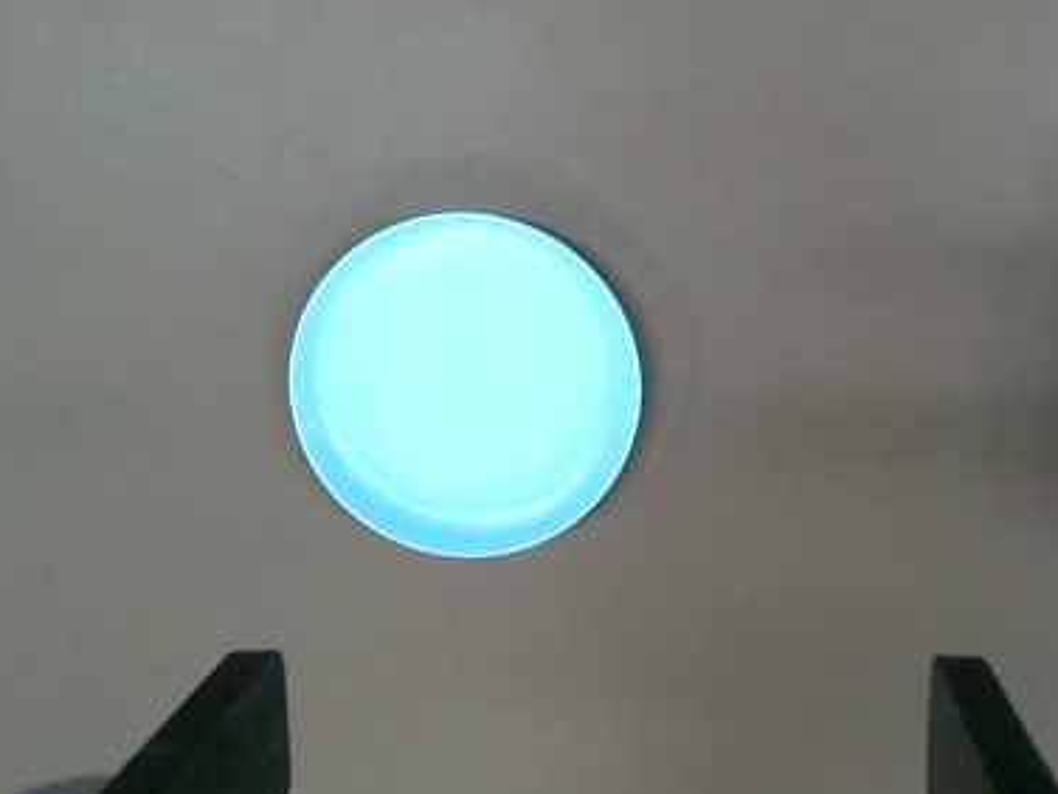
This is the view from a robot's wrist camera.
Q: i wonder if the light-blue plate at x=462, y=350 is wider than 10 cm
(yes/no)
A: yes
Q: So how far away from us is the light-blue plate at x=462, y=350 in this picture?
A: 58.8 cm
